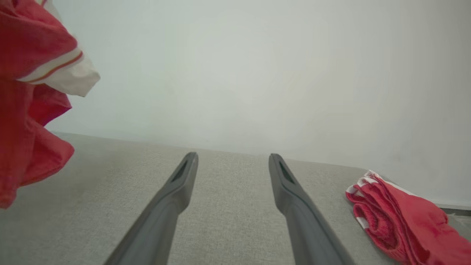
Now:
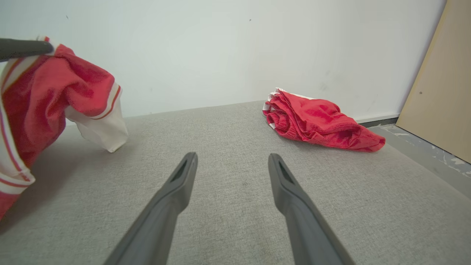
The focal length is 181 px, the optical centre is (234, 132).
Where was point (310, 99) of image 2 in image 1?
[409, 195]
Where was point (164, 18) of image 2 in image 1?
[246, 53]
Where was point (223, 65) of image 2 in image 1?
[290, 109]
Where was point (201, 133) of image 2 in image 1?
[270, 206]
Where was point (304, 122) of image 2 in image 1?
[425, 251]
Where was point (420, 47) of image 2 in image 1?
out of view
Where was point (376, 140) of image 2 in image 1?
out of view
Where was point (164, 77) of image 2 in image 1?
[228, 108]
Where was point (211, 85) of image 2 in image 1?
[272, 125]
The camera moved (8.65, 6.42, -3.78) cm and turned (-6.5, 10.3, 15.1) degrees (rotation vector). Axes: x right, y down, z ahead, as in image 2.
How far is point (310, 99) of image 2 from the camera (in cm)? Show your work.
Same point in image 1: (409, 195)
Lens distortion: too large to triangulate
Depth by eye ≈ 36.5 cm
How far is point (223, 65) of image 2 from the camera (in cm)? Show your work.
Same point in image 1: (290, 109)
Lens distortion: small
With the camera's turn undone = (290, 109) rotated by (6.5, -10.3, -15.1) degrees = (247, 80)
Parallax in x = 247 - 223 = 24 px
Pixels from centre = 247 - 234 = 13 px
Depth = (focal length · move right - pixels from centre · move ahead) / parallax = (181 · 8.65 - 13 · (-3.78)) / 24 = (1565.65 - (-49.14)) / 24 = 1614.79 / 24 = 67.3 cm
